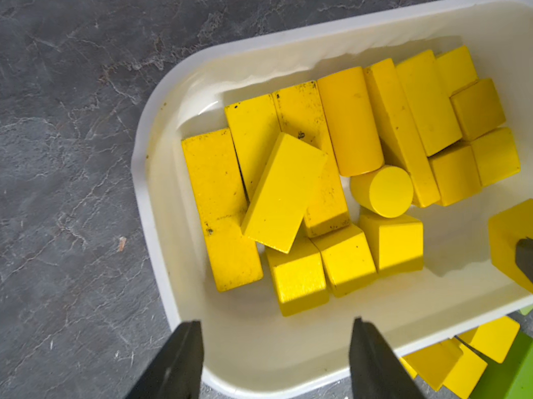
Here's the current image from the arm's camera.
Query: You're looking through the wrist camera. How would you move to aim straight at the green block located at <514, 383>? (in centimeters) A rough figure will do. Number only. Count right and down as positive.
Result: [17, 15]
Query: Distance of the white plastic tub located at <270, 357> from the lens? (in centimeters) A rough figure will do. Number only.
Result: 18
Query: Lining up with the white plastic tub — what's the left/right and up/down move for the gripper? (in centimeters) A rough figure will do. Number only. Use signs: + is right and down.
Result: [0, 9]
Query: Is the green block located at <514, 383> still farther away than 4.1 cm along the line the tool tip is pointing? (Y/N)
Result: Y
